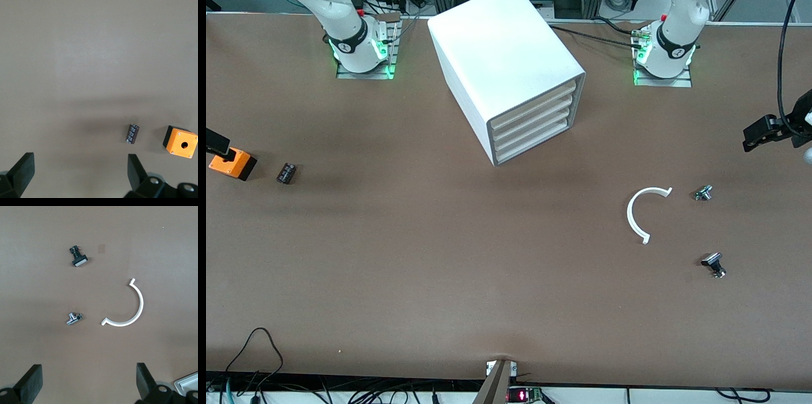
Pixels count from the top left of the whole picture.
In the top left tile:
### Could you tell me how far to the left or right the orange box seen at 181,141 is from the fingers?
Right by 29.0 centimeters

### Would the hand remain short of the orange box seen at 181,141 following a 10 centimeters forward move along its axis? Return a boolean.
True

